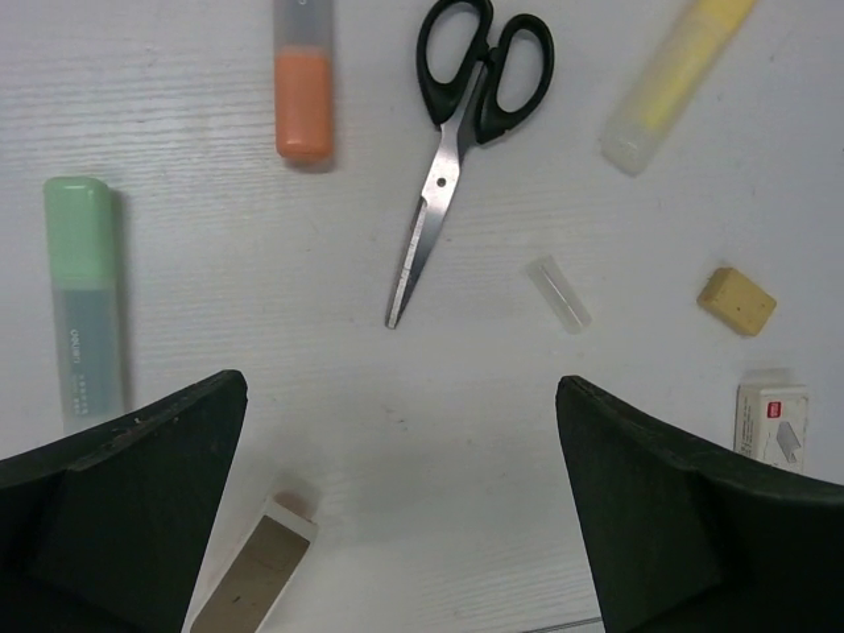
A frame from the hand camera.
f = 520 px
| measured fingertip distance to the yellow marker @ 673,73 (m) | 0.209 |
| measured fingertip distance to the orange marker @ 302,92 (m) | 0.137 |
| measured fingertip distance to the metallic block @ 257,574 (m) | 0.120 |
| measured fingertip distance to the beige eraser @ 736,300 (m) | 0.202 |
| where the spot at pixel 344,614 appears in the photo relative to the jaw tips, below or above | below |
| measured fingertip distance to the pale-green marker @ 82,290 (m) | 0.146 |
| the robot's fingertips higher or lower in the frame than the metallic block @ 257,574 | higher |
